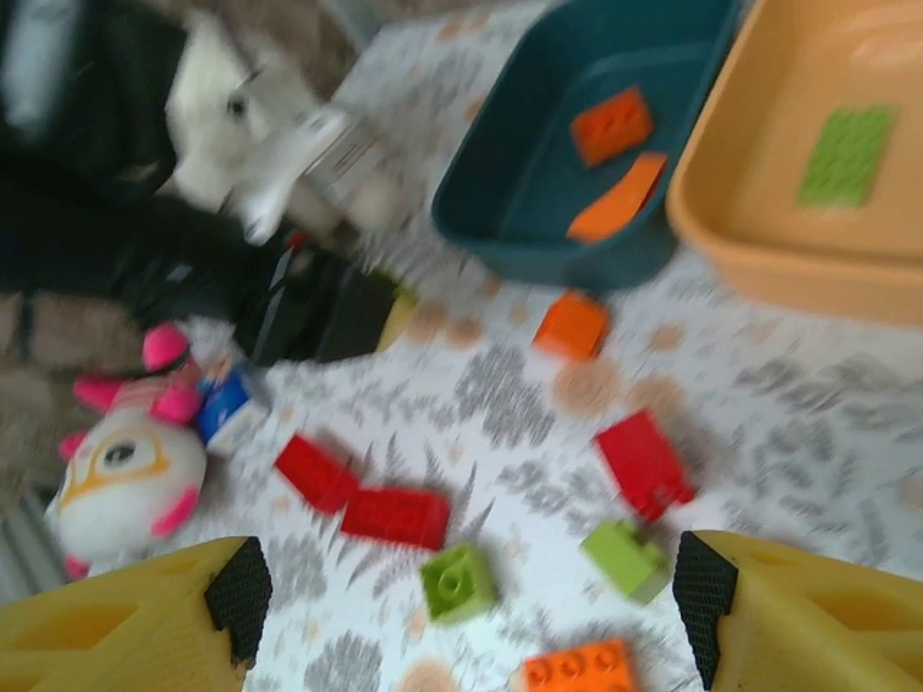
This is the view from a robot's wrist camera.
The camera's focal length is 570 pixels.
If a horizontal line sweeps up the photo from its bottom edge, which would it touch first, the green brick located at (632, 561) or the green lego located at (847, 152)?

the green brick

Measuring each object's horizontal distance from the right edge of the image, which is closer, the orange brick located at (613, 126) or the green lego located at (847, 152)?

the green lego

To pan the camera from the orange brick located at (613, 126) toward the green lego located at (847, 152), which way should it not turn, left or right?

left

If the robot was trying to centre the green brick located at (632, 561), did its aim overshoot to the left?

yes

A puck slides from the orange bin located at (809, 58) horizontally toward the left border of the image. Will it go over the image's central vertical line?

yes

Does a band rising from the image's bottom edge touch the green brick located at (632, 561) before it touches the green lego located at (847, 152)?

yes

